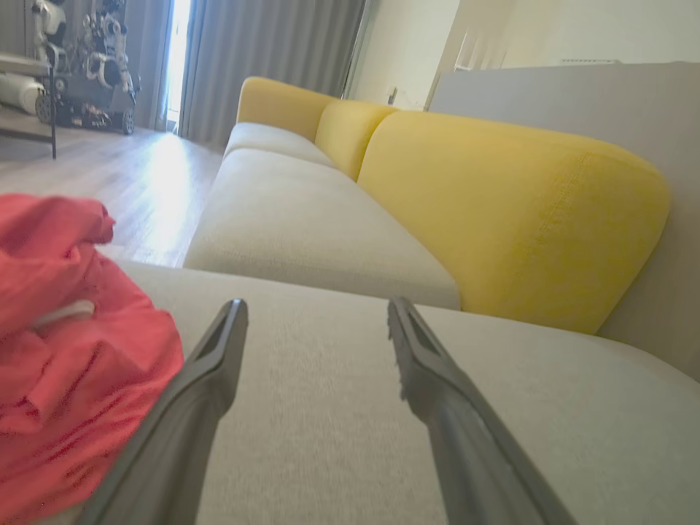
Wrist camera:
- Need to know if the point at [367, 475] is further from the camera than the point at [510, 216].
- No.
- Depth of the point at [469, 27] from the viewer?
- Approximately 1784 mm.
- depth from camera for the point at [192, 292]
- Approximately 388 mm.
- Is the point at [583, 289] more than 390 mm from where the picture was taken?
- Yes.
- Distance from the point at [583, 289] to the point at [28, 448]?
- Approximately 883 mm.
